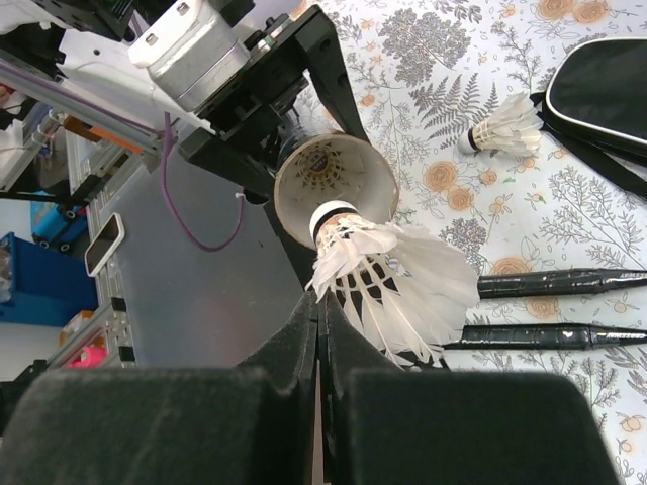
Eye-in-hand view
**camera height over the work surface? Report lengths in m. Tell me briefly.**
The camera is at 0.450 m.

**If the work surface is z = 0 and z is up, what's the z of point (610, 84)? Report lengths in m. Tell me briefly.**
It's 0.023 m up.

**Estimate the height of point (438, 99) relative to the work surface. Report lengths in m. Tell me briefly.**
It's 0.000 m up.

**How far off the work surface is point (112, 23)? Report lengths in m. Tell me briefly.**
Its height is 0.347 m.

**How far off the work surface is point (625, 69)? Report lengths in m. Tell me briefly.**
It's 0.020 m up.

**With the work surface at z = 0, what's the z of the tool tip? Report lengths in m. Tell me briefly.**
I'd estimate 0.326 m.

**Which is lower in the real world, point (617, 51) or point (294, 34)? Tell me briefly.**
It's point (617, 51).

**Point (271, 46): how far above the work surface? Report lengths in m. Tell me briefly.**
It's 0.312 m up.

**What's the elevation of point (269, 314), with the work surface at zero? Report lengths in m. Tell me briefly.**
Its height is 0.000 m.

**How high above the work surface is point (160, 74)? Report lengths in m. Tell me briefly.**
It's 0.369 m up.

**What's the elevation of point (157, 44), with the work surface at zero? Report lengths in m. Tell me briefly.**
Its height is 0.371 m.

